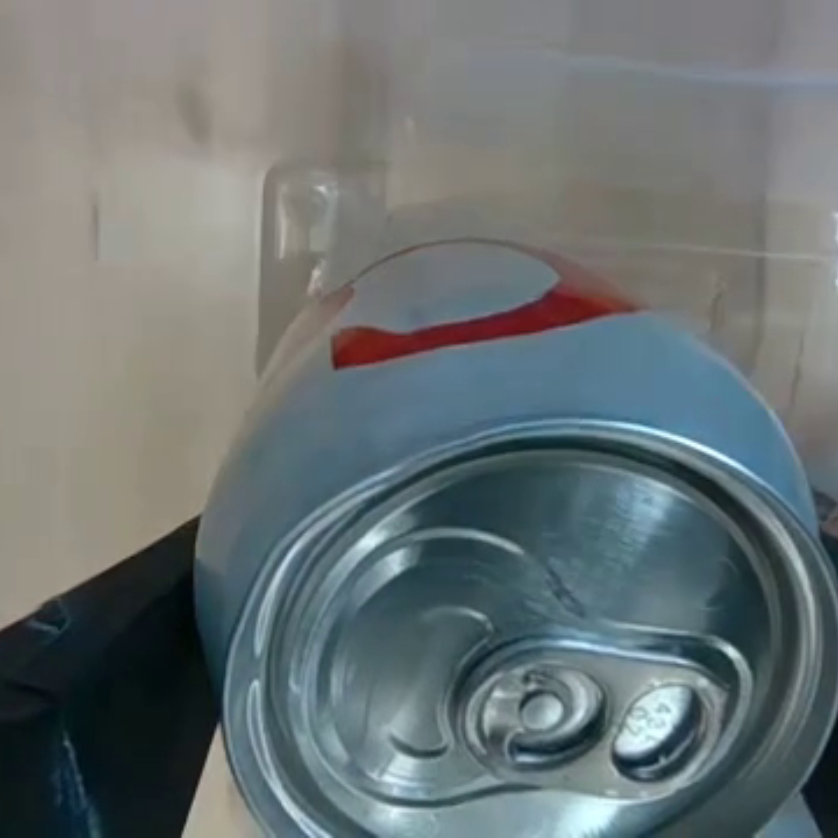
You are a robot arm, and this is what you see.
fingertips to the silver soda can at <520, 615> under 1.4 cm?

No

